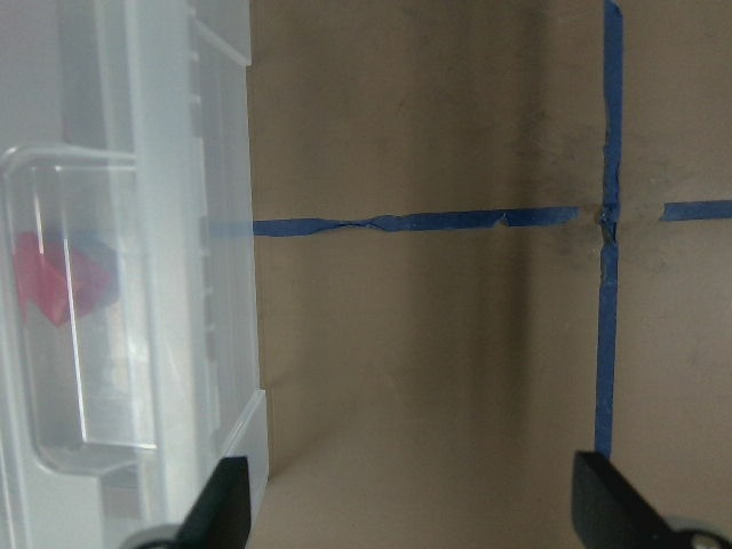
- Which is farther out, the point at (249, 47) or the point at (173, 253)?
- the point at (249, 47)
- Quick sanity check: the point at (154, 45) more than 90mm out from the camera? Answer yes or no.
- yes
- What's the distance from my viewpoint to the point at (578, 97)?
- 289mm
- what is distance of the point at (490, 475) to the camera
- 331mm
- is the point at (428, 304) closer than 210mm to the camera
Answer yes or no.
- no
- If you stretched a string from the point at (154, 45) straight to the point at (428, 304), how long would it be?
- 194mm
- Say the depth of the point at (643, 341).
- 309mm
